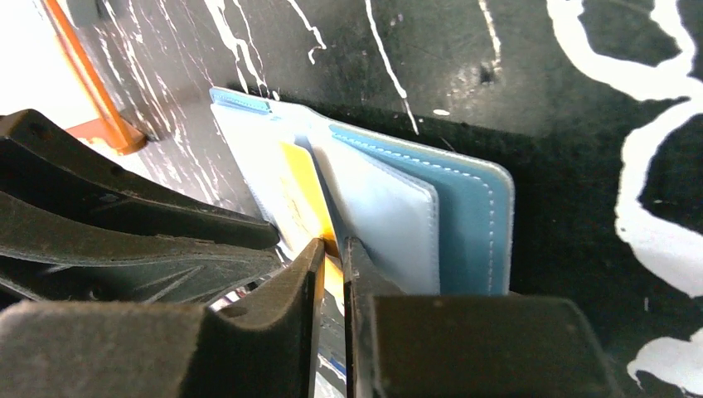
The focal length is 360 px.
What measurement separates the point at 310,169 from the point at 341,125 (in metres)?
0.03

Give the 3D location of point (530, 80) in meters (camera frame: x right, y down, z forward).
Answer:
(0.033, -0.023, 0.066)

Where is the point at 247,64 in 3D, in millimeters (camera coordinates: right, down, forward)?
(-43, -57, 147)

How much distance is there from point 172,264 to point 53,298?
0.141ft

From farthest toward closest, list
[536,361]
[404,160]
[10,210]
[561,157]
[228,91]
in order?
[228,91]
[10,210]
[404,160]
[561,157]
[536,361]

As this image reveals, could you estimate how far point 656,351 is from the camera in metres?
0.07

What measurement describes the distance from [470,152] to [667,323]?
0.05 meters

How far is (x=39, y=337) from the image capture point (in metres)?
0.03

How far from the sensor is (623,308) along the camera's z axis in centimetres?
7.5

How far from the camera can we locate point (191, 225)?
0.18 meters

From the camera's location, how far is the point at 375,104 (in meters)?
0.10

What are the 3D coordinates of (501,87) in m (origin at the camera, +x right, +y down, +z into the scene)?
(0.030, -0.023, 0.071)

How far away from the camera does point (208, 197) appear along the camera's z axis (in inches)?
13.56

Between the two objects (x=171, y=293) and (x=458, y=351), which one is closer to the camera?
(x=458, y=351)

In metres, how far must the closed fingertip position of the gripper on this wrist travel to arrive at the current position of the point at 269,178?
0.05

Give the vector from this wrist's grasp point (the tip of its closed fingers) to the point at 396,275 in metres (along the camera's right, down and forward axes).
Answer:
(0.023, 0.008, -0.024)

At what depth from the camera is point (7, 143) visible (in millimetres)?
137

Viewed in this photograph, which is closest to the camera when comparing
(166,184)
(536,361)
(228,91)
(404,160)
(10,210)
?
(536,361)

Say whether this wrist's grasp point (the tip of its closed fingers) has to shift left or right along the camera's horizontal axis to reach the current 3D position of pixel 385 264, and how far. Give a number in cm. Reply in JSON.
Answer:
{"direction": "right", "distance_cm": 1.9}

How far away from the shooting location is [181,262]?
0.16 m

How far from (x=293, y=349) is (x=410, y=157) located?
0.183 feet

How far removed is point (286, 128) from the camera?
5.32 inches

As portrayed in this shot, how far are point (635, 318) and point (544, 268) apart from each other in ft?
0.06

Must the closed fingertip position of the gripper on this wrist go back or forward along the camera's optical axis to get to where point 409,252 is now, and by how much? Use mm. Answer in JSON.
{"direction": "back", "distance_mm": 36}

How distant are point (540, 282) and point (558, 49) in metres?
0.06

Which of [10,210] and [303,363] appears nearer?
[303,363]

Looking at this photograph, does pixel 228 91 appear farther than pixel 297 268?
Yes
